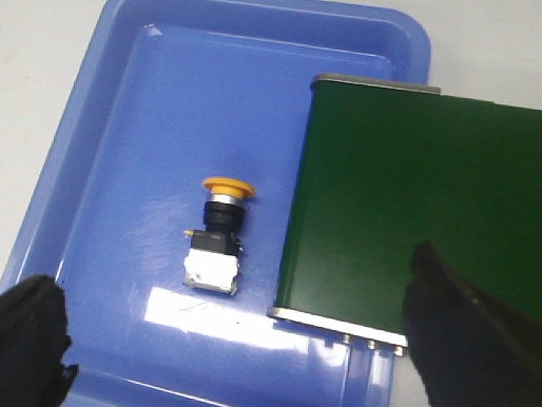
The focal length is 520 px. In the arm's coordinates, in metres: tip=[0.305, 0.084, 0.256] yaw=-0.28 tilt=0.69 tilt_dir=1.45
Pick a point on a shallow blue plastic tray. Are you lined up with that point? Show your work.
Shallow blue plastic tray: at (119, 114)
Going straight down, the gripper lands at: (267, 353)
Offset right in the picture ≈ -0.120 m
Offset up in the picture ≈ 0.181 m
Picture right, in the arm's axes = (cos(yaw), sin(yaw)) = (cos(-0.28), sin(-0.28)) = (0.961, -0.276)
Picture up, in the arm's axes = (-sin(yaw), cos(yaw)) = (0.276, 0.961)
Move = offset right × picture right + offset up × picture up = -0.120 × (0.961, -0.276) + 0.181 × (0.276, 0.961) = (-0.065, 0.207) m
New position = tip + move = (0.305, 0.084) + (-0.065, 0.207) = (0.240, 0.291) m
Length of the move = √((-0.065)² + 0.207²) = 0.217 m
Lined up (within 0.02 m)? 0.217 ≥ 0.02, so no
